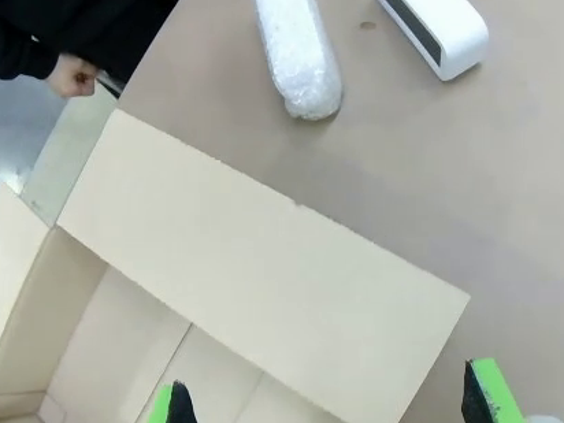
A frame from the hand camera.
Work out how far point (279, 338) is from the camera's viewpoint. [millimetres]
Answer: 348
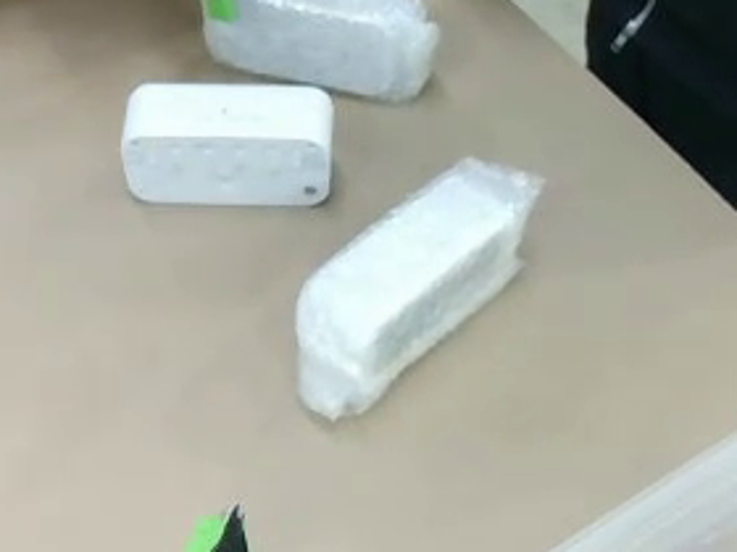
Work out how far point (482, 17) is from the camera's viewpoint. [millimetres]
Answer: 780
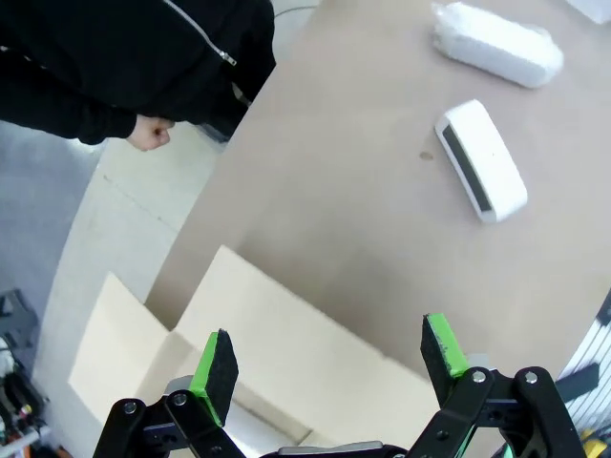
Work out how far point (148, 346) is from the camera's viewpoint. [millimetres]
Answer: 381
